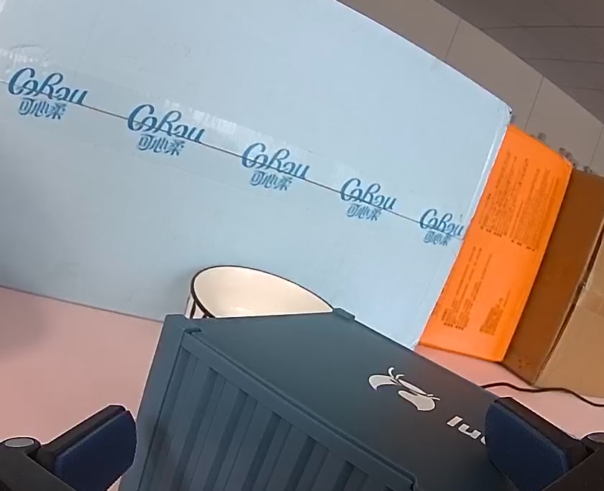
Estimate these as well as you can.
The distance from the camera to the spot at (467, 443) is 142mm.
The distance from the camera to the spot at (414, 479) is 115mm.
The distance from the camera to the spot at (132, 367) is 326mm.
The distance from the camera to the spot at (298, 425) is 131mm.
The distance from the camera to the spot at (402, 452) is 126mm.
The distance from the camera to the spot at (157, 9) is 343mm.
